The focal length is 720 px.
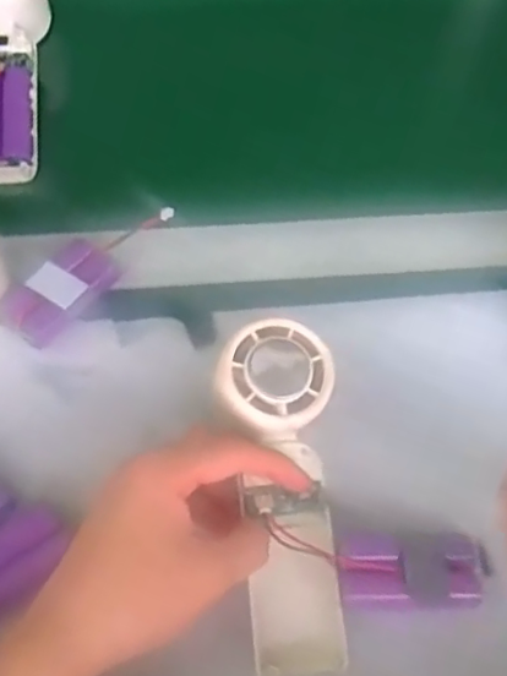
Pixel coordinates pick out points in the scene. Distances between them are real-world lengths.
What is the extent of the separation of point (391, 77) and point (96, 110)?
34.6 cm

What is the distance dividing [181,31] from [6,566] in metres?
0.61

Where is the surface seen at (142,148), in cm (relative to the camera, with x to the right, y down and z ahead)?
(-12.2, -20.8, 80.1)

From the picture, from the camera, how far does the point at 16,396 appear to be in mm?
386

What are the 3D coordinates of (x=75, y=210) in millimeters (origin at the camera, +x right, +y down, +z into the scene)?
(-191, -137, 777)

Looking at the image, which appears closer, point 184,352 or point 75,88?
point 184,352

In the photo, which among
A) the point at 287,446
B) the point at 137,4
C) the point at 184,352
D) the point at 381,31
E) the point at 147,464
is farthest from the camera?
the point at 381,31

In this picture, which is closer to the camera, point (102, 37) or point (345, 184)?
point (102, 37)

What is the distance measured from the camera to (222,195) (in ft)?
2.85

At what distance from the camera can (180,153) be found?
32.45 inches

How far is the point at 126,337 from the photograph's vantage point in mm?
407

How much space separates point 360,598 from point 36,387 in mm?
201

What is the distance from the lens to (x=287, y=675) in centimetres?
32.9

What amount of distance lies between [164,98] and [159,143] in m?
0.05

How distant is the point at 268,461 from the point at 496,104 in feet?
2.22

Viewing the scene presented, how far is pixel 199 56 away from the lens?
2.589ft

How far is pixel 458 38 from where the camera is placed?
0.83 meters

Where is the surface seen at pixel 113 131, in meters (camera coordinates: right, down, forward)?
(-0.150, -0.220, 0.779)

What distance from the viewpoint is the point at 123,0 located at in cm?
73.6

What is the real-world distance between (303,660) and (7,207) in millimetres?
552

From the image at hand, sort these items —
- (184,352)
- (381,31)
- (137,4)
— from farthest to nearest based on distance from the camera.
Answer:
(381,31) > (137,4) > (184,352)

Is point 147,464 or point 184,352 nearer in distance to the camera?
point 147,464

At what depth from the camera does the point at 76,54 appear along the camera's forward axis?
2.434 feet
